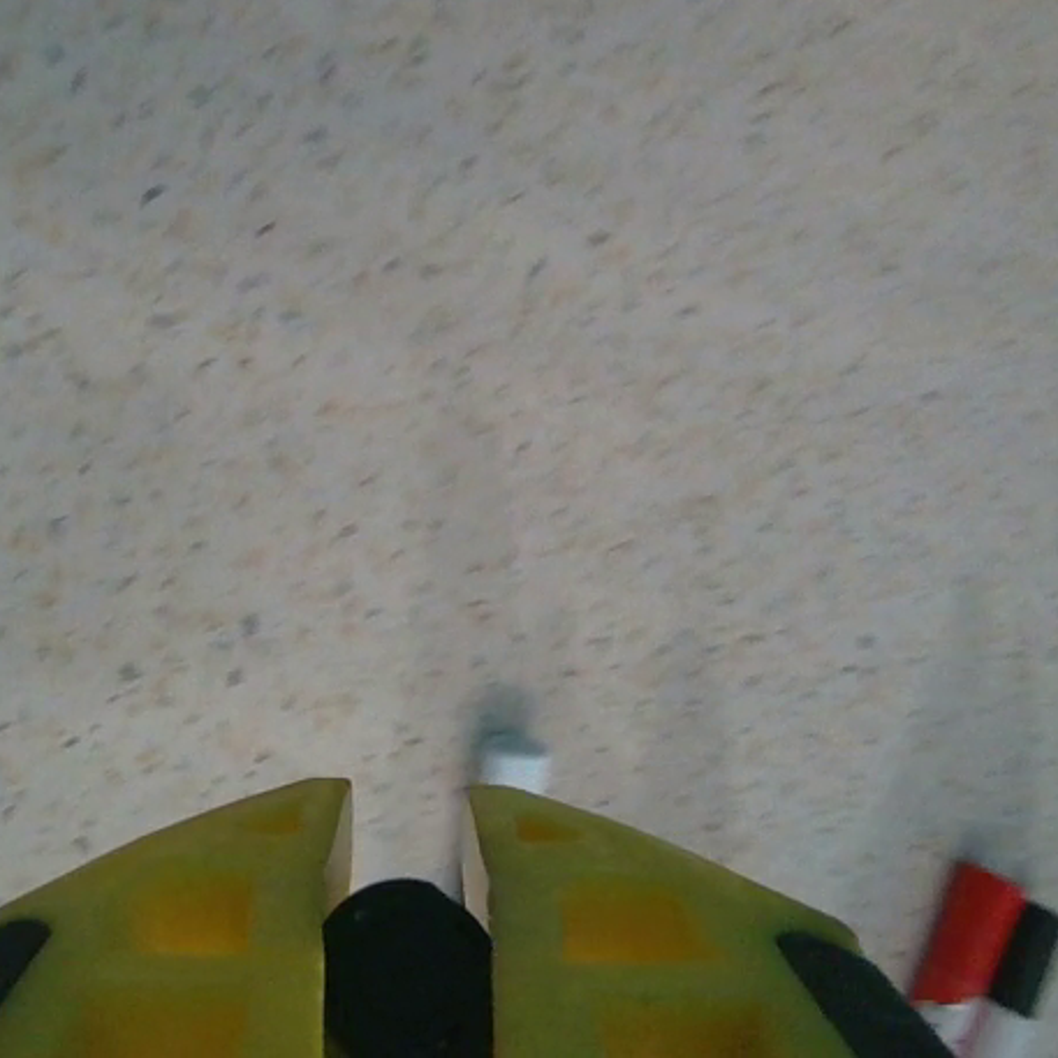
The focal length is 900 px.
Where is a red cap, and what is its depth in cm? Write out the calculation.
Pixel: (980, 906)
Opposite edges: (948, 1003), (992, 874)
Size in the image = √((992 − 948)² + (1003 − 874)²) = 136 px
Physical size ≈ 3.8 cm
Depth = focal length × physical size ÷ size in the image = 900 × 3.8 ÷ 136 = 25.1 cm
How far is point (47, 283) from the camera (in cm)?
17.8
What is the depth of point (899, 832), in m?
0.257
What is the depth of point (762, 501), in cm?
23.3
